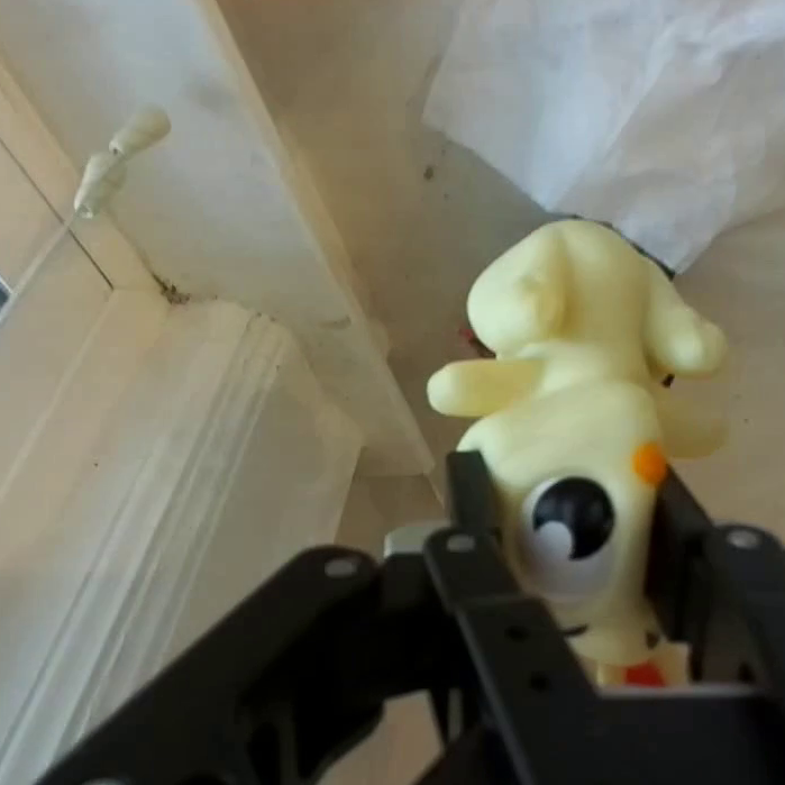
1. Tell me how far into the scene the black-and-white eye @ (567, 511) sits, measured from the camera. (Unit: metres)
About 0.145m.
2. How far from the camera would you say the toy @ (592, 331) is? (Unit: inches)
About 6.6in.
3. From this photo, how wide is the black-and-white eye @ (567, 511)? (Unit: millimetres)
About 16mm.
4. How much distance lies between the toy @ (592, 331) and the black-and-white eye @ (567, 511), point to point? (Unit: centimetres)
About 4.1cm.
